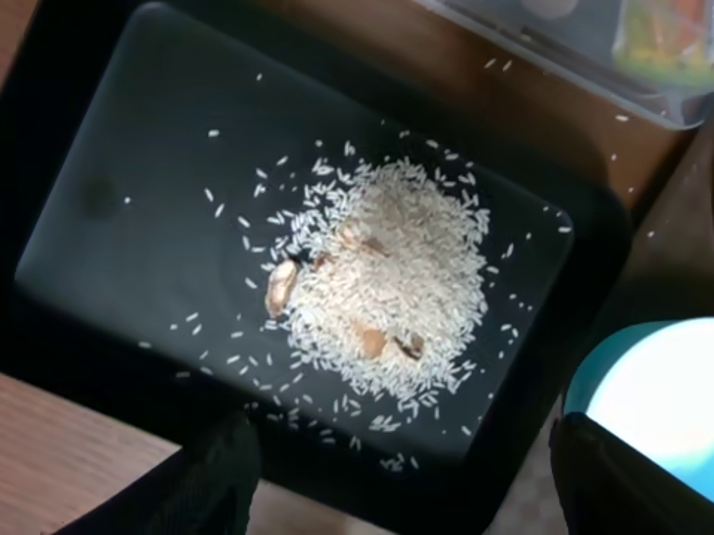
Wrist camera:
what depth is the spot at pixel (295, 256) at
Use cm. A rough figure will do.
25
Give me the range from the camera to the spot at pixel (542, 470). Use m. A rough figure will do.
0.26
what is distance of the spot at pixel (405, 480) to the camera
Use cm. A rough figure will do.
26
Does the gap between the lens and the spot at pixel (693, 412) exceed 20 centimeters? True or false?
True
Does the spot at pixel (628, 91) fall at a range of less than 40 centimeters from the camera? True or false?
True
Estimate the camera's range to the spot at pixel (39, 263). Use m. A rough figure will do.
0.25
